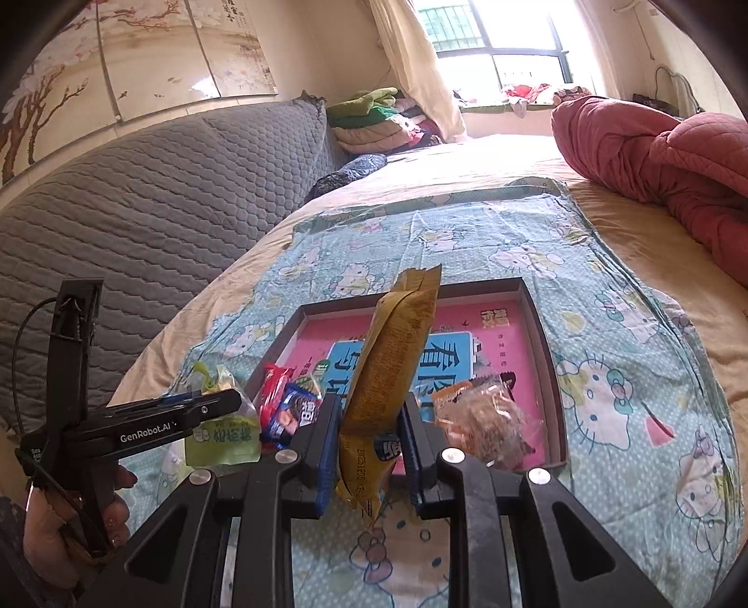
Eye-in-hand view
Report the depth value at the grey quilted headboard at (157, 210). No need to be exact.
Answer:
0.58 m.
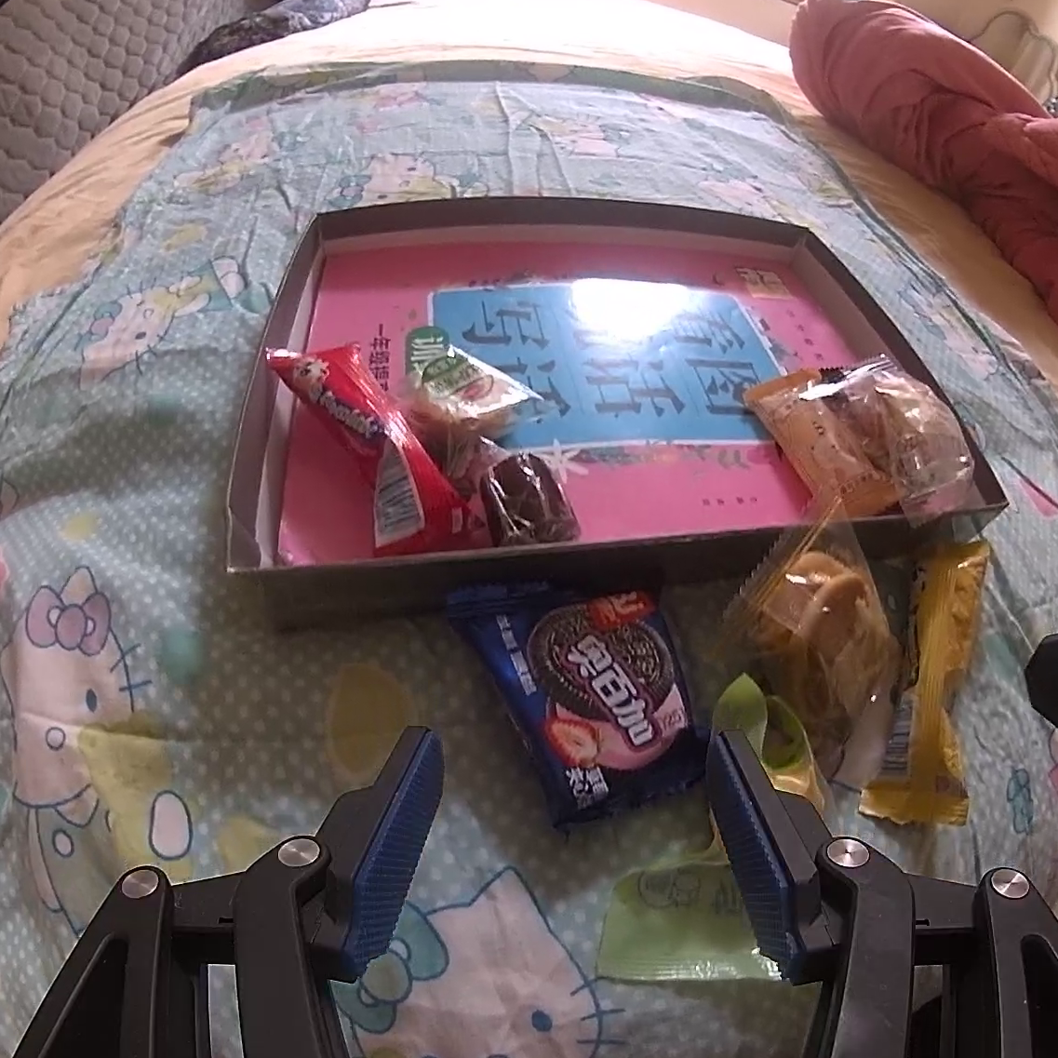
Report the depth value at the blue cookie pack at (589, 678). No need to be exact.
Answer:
0.16 m.
